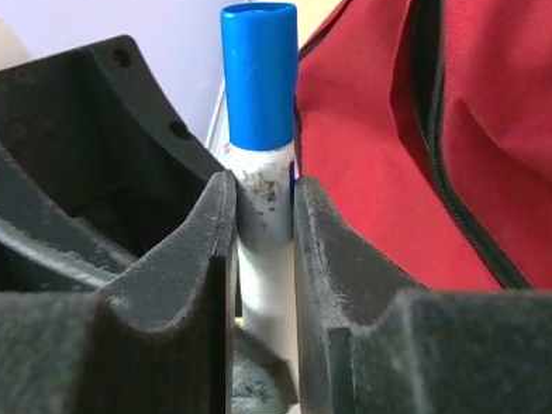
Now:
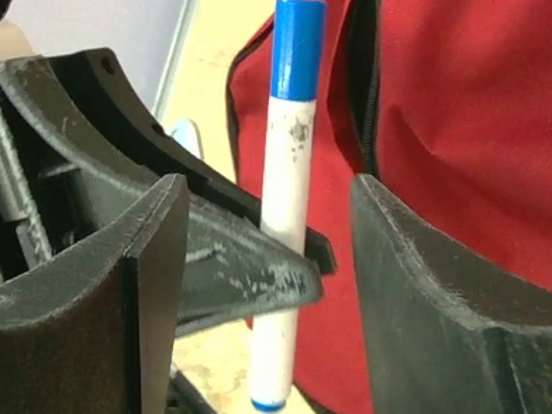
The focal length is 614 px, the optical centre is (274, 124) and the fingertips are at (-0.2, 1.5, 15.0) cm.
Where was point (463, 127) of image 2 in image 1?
[534, 121]
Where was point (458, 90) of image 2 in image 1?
[527, 82]
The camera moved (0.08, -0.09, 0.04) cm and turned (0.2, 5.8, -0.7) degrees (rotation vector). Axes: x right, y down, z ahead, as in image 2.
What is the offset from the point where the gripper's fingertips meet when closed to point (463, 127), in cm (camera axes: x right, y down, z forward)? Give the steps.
Same point in image 1: (534, 121)
Lens distortion: small
With the camera's turn undone = (534, 121) rotated by (-0.2, -5.8, 0.7) degrees = (463, 126)
Disparity in y = 126 - 127 = -1 px, too small to triangulate
Depth ≈ 23.1 cm
Right of the camera = (x - centre x) × depth / focal length = (463 - 274) × 23.1 / 614 = 7.1 cm
Down from the camera = (y - centre y) × depth / focal length = (127 - 124) × 23.1 / 614 = 0.1 cm
From the fingertips = (right, down, depth) - fingertips = (7.1, 0.1, 23.1) - (-0.2, 1.5, 15.0) = (7.3, -1.4, 8.1) cm
Between the fingers? no
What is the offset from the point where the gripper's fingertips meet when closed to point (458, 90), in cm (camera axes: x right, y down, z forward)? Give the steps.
Same point in image 1: (527, 82)
Lens distortion: small
With the camera's turn undone = (527, 82) rotated by (-0.2, -5.8, 0.7) degrees = (457, 88)
Disparity in y = 88 - 90 = -2 px, too small to triangulate
Depth ≈ 23.6 cm
Right of the camera = (x - centre x) × depth / focal length = (458 - 274) × 23.6 / 614 = 7.1 cm
Down from the camera = (y - centre y) × depth / focal length = (90 - 124) × 23.6 / 614 = -1.3 cm
From the fingertips = (right, down, depth) - fingertips = (7.1, -1.3, 23.6) - (-0.2, 1.5, 15.0) = (7.3, -2.8, 8.6) cm
Between the fingers? no
